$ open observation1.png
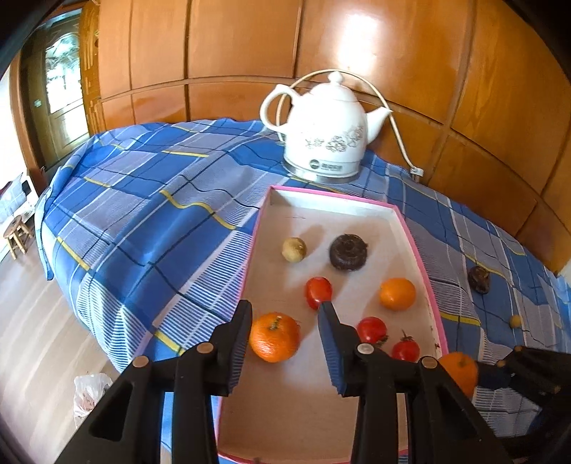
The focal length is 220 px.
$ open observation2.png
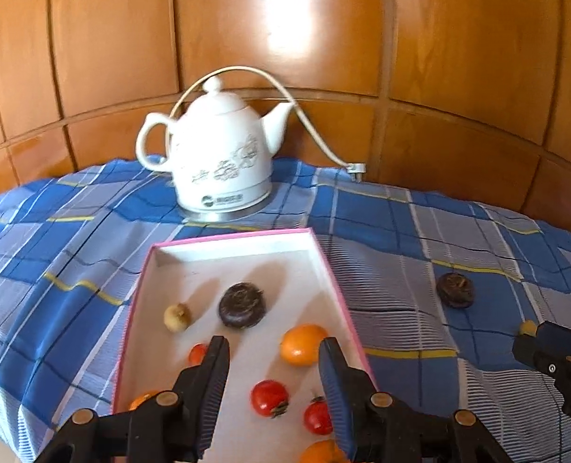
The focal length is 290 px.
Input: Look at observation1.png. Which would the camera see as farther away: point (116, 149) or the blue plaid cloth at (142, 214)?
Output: Point (116, 149)
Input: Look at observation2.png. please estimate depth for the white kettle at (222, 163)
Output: 36.1 centimetres
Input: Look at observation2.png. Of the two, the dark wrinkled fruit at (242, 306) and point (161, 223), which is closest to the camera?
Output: The dark wrinkled fruit at (242, 306)
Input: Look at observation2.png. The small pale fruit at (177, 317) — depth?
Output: 23.1 centimetres
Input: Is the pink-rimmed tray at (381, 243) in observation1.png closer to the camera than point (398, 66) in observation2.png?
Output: Yes
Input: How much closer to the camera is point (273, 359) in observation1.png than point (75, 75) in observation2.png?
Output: 34.4 centimetres
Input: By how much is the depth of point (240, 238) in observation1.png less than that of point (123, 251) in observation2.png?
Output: 8.2 centimetres
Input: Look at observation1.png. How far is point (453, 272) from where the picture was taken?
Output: 24.6 centimetres
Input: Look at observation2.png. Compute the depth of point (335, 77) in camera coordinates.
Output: 46.1 centimetres
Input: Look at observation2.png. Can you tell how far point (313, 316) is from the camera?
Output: 26.3 centimetres
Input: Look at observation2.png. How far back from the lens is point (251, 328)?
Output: 24.9 centimetres
